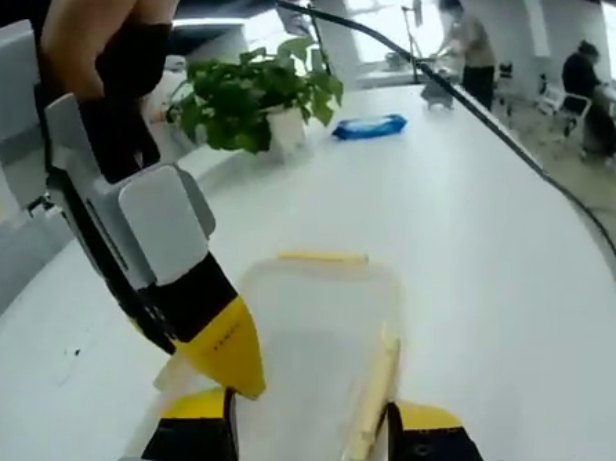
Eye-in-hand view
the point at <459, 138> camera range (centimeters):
56
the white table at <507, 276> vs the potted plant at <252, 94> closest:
white table
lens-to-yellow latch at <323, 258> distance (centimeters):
31
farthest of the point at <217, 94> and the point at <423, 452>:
point at <217, 94>
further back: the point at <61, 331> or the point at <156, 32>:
point at <61, 331>
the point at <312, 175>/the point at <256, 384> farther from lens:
point at <312, 175>
